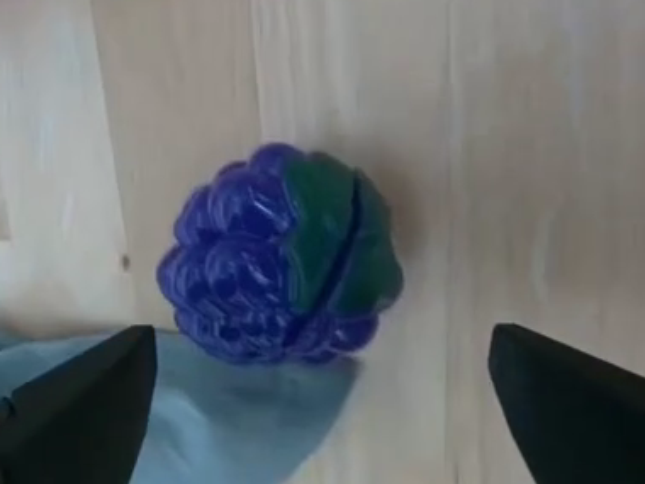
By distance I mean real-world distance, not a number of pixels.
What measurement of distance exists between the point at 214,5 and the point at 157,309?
0.293 feet

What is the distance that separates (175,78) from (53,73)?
1.63 inches

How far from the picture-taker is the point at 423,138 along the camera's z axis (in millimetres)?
133

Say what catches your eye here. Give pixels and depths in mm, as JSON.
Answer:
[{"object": "dark blue-purple berry", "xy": [277, 253], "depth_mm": 103}]

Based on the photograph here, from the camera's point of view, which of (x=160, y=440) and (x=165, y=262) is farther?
(x=160, y=440)

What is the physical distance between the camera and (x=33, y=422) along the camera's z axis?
6.3 centimetres

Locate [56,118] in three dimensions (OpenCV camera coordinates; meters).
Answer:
(-0.080, -0.037, 0.160)

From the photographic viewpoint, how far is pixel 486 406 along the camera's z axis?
0.474 ft

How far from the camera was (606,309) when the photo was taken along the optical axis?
0.13 m

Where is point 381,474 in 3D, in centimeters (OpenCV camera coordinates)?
(1.7, 6.7, 15.9)

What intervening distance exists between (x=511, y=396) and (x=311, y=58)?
0.290ft

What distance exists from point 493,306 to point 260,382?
0.208ft

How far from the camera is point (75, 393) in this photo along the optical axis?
0.236 feet

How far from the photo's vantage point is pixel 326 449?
162 mm

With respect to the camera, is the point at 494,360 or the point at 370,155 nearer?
the point at 494,360

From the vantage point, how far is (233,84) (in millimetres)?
142

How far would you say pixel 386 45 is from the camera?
0.13m

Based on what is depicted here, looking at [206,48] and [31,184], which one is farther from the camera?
[31,184]
